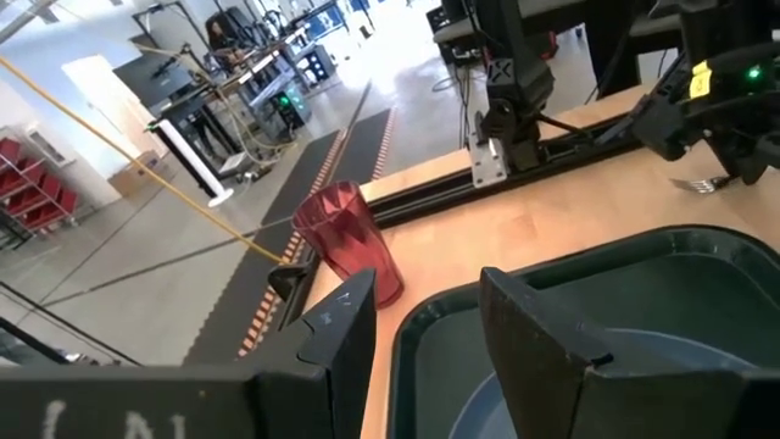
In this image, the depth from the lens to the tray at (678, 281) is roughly 37.1 cm.
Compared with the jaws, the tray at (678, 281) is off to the right.
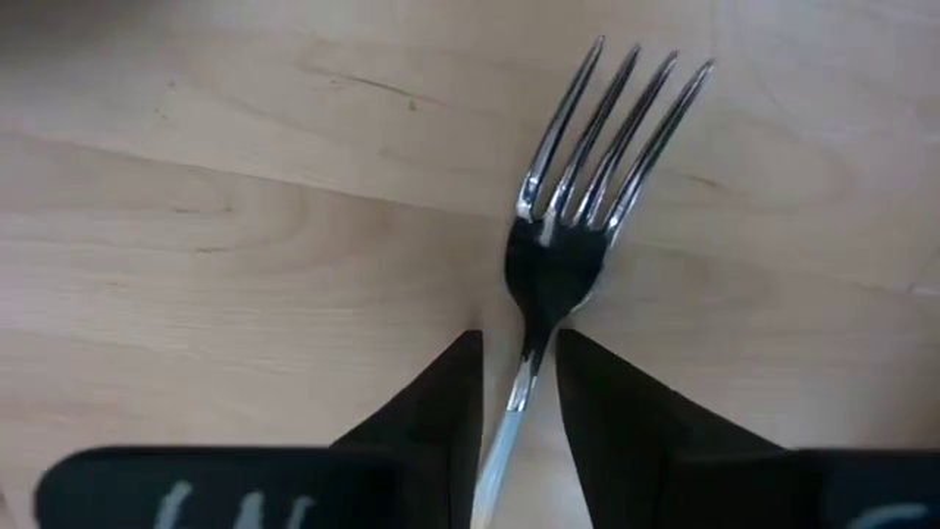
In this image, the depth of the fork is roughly 10.1 cm.
